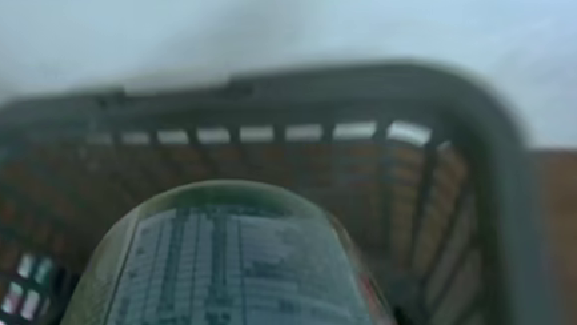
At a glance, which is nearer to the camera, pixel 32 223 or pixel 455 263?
pixel 455 263

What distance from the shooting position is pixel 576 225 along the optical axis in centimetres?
47.5

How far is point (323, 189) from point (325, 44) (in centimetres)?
15.6

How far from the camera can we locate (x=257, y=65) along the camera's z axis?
48.9 centimetres

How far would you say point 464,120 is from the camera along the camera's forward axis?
249mm

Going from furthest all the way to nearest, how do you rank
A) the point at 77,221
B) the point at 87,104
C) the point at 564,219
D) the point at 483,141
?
the point at 564,219 > the point at 77,221 > the point at 87,104 > the point at 483,141

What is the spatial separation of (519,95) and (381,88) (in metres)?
0.24

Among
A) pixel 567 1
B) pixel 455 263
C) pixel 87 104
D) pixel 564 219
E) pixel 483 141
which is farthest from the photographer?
pixel 564 219

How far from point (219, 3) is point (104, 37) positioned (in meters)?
0.16

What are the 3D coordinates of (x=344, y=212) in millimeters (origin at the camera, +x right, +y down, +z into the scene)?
(51, 47, 411)

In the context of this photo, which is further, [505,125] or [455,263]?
[455,263]

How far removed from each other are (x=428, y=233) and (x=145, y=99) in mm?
251

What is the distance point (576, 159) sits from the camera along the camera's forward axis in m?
0.51

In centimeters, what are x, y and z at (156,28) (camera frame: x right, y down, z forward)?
(-14.5, -14.7, 46.1)

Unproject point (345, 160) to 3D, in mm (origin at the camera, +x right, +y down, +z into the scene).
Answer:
(44, -2, 349)

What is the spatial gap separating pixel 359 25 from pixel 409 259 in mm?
229

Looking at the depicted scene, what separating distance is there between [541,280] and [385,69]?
0.510ft

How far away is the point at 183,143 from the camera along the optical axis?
35.3 cm

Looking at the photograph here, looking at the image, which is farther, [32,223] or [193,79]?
[193,79]

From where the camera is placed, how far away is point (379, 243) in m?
0.45

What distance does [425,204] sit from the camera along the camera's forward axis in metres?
0.35

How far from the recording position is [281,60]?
475mm

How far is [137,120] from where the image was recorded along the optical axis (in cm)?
32.0
